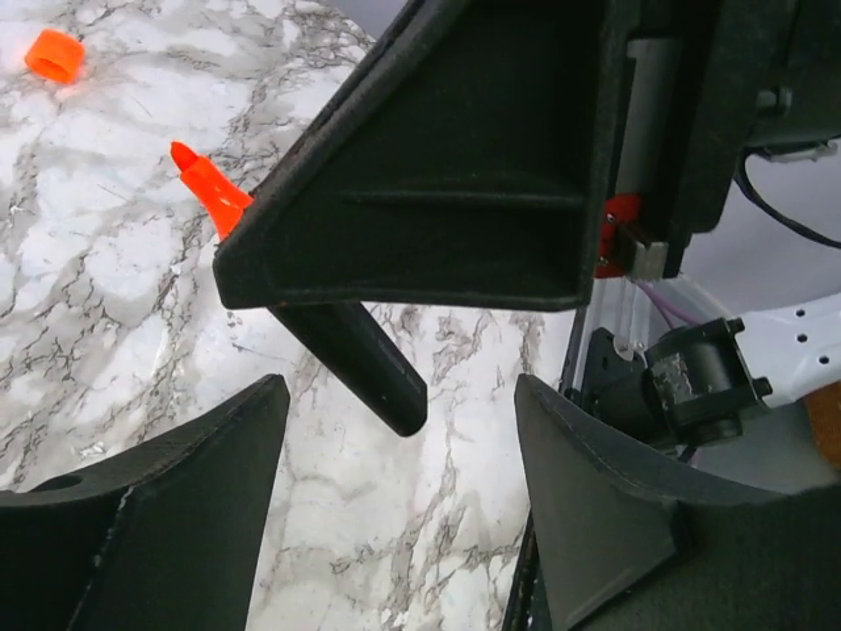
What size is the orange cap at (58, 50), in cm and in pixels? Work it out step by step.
Physical span ≈ 3.5 cm
Edge pixels: (45, 79), (67, 34)
Span in the image = √((67 - 45)² + (79 - 34)²) = 50 px
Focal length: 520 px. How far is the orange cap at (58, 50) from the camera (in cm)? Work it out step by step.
Depth = focal length × physical span / span in the image = 520 × 3.5 / 50 = 36.4 cm
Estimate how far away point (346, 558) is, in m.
0.31
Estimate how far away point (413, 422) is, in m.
0.16
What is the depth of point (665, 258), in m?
0.10
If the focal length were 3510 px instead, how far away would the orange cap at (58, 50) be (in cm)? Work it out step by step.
Depth = focal length × physical span / span in the image = 3510 × 3.5 / 50 = 245.7 cm
